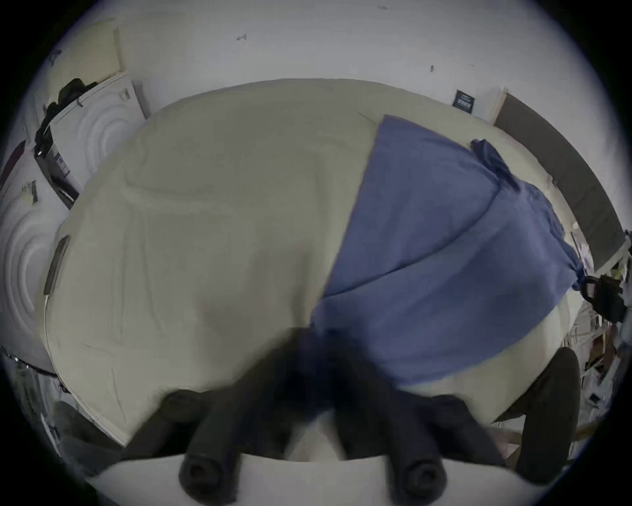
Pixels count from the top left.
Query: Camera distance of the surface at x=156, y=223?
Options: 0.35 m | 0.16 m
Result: 0.16 m
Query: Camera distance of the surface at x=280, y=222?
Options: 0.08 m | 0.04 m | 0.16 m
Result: 0.16 m
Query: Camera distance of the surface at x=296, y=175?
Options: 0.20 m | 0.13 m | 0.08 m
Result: 0.20 m
